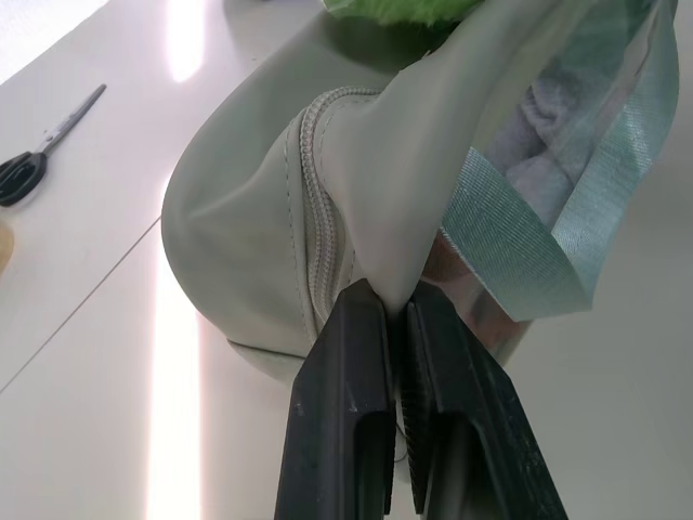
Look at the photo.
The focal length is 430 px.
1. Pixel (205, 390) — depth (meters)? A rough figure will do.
0.24 meters
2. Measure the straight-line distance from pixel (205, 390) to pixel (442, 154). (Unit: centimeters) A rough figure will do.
21 centimeters
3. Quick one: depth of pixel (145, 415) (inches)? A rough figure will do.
9 inches
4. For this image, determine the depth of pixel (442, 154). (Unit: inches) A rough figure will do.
3 inches
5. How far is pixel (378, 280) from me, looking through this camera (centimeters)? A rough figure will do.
8 centimeters
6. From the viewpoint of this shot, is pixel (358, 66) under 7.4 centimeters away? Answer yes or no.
no
